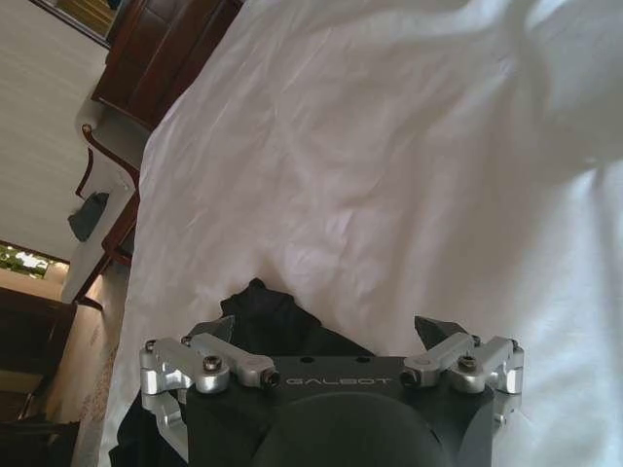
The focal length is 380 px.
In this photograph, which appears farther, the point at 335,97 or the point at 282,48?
the point at 282,48

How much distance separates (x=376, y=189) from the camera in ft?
1.367

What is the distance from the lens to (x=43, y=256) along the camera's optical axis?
399.7cm

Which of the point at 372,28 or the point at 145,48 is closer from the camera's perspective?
the point at 372,28

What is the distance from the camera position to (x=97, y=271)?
11.278 ft

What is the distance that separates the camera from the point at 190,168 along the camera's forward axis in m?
0.946

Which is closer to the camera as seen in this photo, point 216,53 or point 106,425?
point 106,425

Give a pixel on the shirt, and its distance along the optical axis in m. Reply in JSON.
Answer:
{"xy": [268, 315], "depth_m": 0.450}

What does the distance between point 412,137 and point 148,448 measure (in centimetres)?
53.2

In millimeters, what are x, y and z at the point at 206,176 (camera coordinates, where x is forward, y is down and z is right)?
(840, -132, -222)

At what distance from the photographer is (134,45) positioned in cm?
253.7

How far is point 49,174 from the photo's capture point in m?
3.476

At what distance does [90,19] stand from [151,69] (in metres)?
0.638

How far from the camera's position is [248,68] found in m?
0.910

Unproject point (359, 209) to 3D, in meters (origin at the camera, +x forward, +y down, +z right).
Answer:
(0.426, -0.030, 0.058)

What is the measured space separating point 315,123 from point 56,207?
4008mm

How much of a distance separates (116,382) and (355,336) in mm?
639

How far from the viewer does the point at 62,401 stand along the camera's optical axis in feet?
11.533
